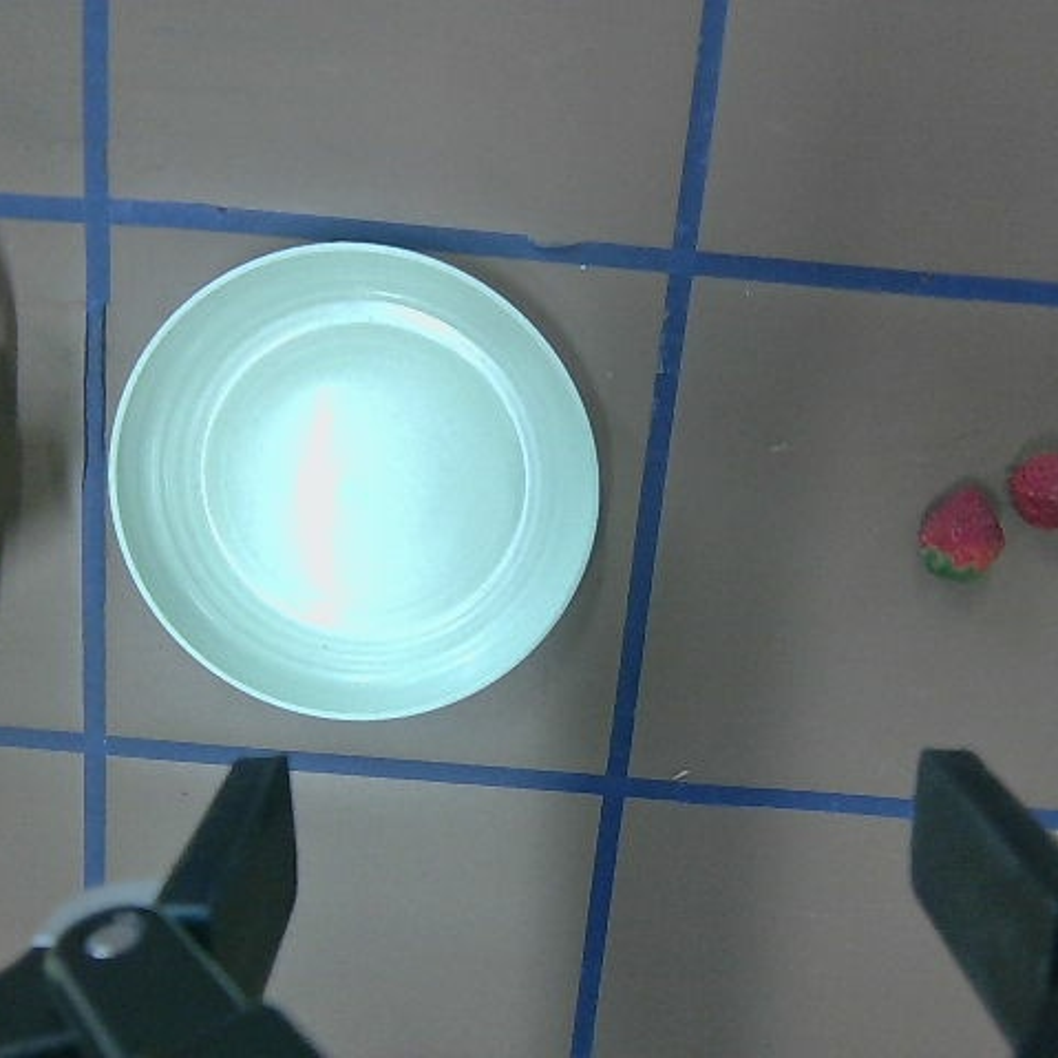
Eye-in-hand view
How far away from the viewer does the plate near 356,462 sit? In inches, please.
Approx. 17.1 in.
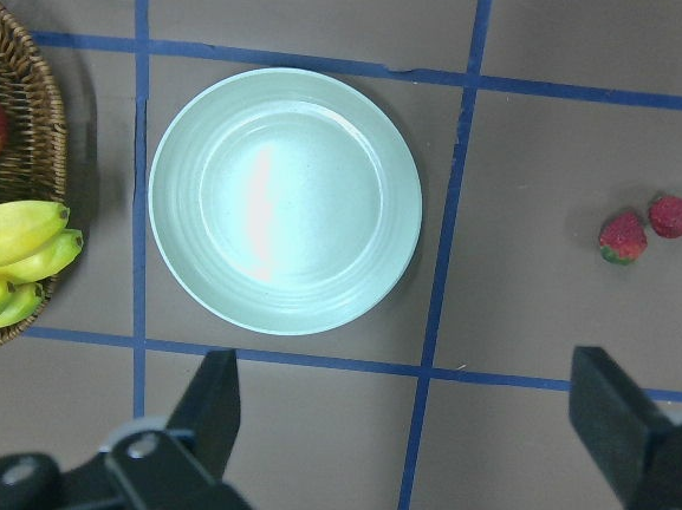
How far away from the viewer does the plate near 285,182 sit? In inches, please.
Approx. 16.2 in.
